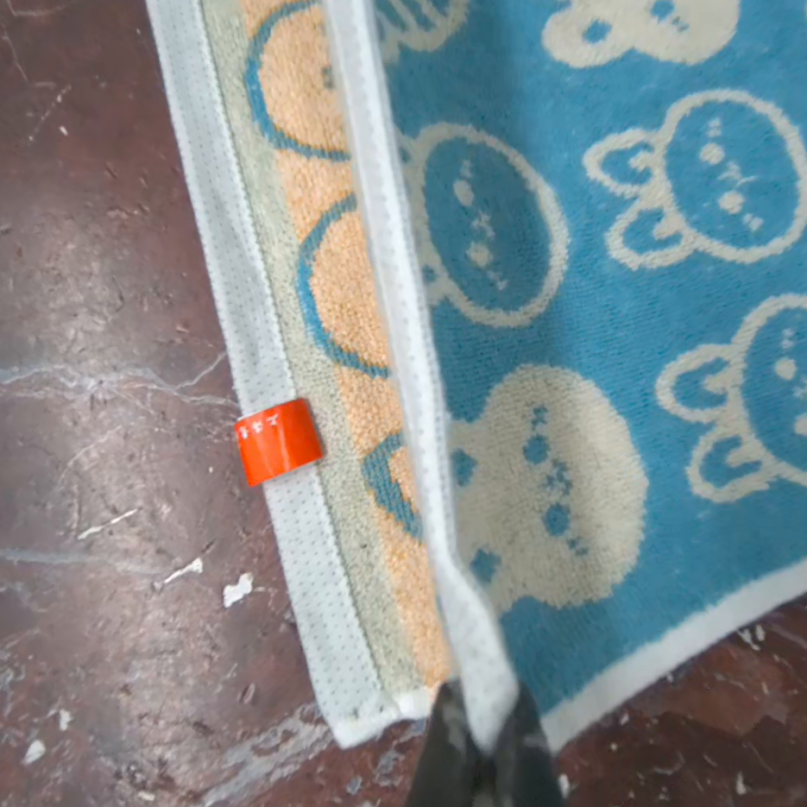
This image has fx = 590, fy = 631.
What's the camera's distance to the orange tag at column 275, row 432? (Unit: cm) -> The depth of the orange tag at column 275, row 432 is 14.5 centimetres.
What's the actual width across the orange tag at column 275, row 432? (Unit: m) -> From the image, the width of the orange tag at column 275, row 432 is estimated at 0.019 metres.
